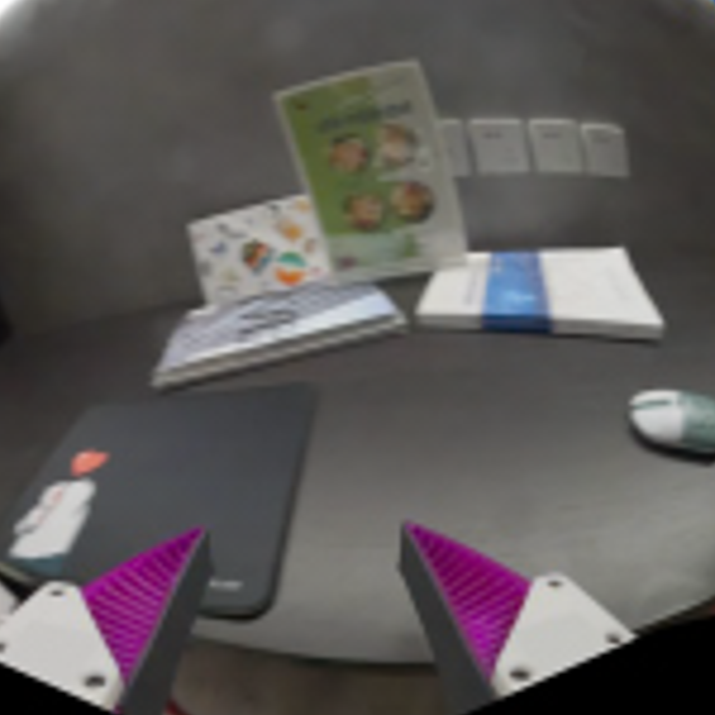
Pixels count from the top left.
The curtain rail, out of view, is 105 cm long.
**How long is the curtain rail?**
105 cm long

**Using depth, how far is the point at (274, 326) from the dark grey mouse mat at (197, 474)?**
25.4 cm

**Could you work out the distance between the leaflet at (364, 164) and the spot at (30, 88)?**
75.5 cm

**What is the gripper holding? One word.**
Nothing

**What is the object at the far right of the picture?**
It is a white and grey-green computer mouse.

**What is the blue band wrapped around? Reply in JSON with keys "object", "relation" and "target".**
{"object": "blue band", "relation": "around", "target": "white book-like stack"}

